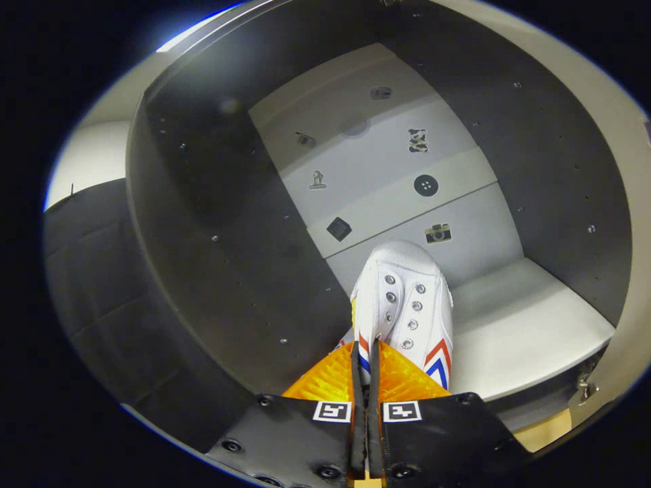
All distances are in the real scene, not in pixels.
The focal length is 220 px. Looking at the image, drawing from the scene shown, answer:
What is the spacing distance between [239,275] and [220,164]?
19.6cm

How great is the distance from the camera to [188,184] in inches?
8.99

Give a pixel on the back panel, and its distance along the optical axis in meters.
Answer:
[397,169], 0.325 meters

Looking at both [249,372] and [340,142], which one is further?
[340,142]

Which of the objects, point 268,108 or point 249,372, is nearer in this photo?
point 249,372

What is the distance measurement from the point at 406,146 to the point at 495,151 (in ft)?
0.474

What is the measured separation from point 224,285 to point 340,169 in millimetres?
279

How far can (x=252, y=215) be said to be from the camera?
305 mm

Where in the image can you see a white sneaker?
[404,305]

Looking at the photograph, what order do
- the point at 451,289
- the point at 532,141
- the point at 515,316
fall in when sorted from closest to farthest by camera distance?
the point at 532,141 < the point at 515,316 < the point at 451,289

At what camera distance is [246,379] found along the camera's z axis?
0.167 m

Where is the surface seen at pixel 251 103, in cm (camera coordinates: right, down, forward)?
(-20.0, -38.1, 40.7)

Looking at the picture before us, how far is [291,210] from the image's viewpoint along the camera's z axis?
39.2 centimetres

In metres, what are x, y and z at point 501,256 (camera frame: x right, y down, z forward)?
(0.281, 0.021, 0.277)

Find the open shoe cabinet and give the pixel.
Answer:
[540,135]

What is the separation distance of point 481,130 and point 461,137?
58 mm

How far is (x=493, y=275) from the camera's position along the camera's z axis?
0.276 m

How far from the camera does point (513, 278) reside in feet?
0.770

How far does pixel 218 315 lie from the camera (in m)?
0.190

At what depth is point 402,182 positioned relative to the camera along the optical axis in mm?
325
